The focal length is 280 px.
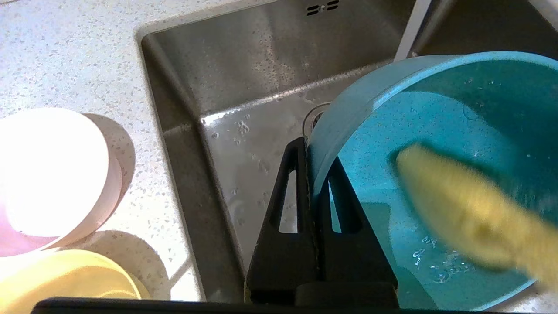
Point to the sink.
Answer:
(244, 87)

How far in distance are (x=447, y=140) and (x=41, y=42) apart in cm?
48.6

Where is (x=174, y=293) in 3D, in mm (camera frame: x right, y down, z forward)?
(-89, 111, 237)

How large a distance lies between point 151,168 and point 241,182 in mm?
203

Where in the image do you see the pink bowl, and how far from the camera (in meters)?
[48, 174], 0.278 meters

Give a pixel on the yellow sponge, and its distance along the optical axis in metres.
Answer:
(462, 209), 0.151 metres

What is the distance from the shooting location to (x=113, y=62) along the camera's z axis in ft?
1.167

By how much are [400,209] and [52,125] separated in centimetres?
31.0

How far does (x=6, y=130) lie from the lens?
0.810 ft

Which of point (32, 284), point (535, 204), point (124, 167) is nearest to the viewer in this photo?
point (535, 204)

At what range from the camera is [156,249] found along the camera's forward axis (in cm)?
25.3

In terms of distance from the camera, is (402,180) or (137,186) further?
(137,186)

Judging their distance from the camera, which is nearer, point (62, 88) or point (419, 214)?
point (419, 214)

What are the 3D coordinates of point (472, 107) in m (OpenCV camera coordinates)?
(0.105, -0.029, 0.153)

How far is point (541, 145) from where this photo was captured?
14.5 centimetres

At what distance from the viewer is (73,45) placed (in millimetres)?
369

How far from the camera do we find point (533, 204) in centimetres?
15.1

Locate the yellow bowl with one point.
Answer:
(66, 279)

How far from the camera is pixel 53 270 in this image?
0.209 meters

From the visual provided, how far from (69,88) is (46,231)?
17.6 centimetres

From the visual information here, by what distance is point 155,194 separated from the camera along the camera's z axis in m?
0.274
